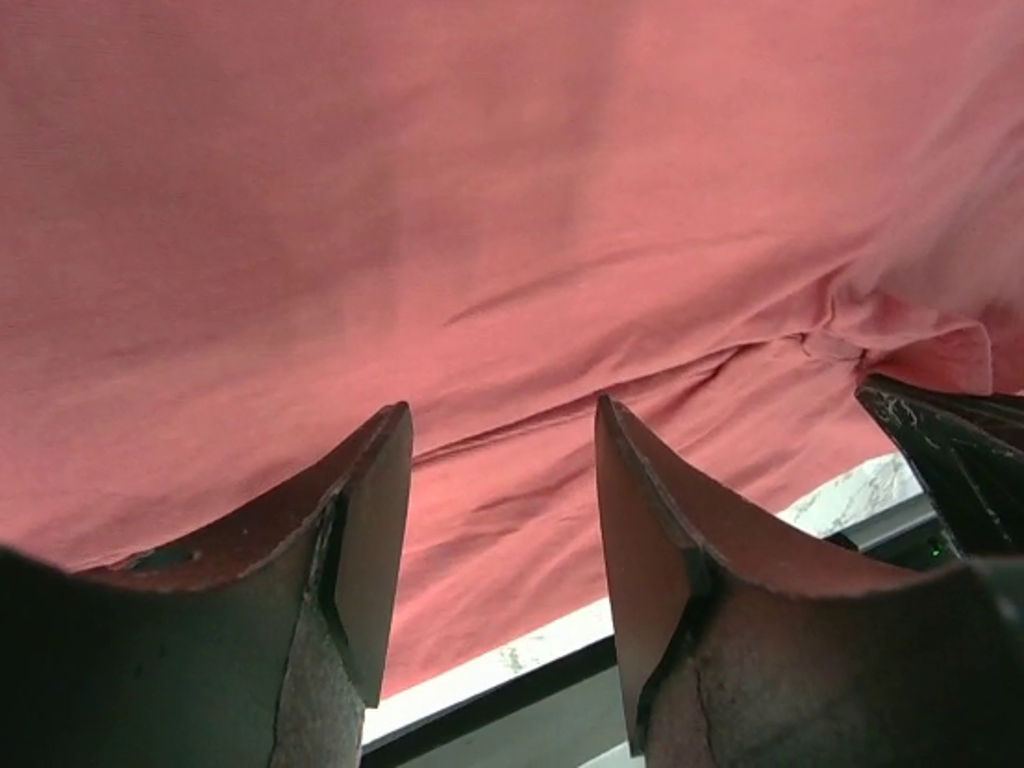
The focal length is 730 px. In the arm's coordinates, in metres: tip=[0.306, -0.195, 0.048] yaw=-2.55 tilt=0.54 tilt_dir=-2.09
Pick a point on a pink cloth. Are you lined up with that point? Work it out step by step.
Pink cloth: at (267, 171)
Where the gripper would land: (423, 317)
Error right in the picture ≈ -0.029 m
Error up in the picture ≈ 0.046 m
Picture right, in the arm's axes = (cos(yaw), sin(yaw)) = (cos(-2.55), sin(-2.55)) = (-0.830, -0.558)
Picture up, in the arm's axes = (-sin(yaw), cos(yaw)) = (0.558, -0.830)
Move = error right × picture right + error up × picture up = -0.029 × (-0.830, -0.558) + 0.046 × (0.558, -0.830) = (0.050, -0.022) m
Target = tip + move = (0.306, -0.195) + (0.050, -0.022) = (0.356, -0.217) m
Length of the move = √(0.050² + (-0.022)²) = 0.055 m
Lined up (within 0.02 m)? 0.055 ≥ 0.02, so no
